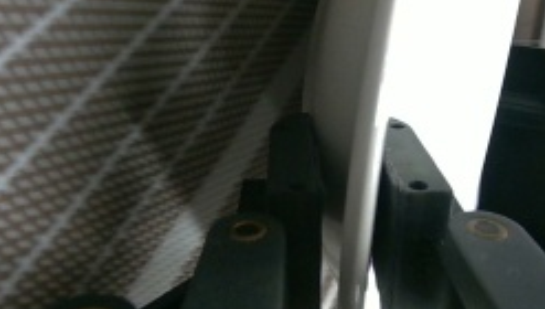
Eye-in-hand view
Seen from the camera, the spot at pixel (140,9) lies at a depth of 0.078 meters.
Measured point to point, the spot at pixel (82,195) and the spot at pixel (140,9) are 0.031 meters apart.
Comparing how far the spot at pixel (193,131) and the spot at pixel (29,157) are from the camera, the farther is the spot at pixel (193,131).
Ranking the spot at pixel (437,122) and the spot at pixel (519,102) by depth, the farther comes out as the spot at pixel (519,102).
